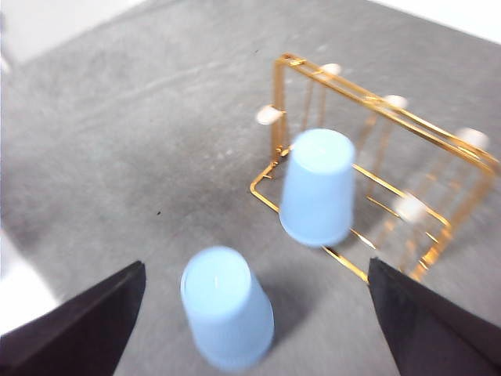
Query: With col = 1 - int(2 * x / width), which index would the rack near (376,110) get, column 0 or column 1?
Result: Column 0
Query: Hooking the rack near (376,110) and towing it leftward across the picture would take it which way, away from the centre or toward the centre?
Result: Toward the centre
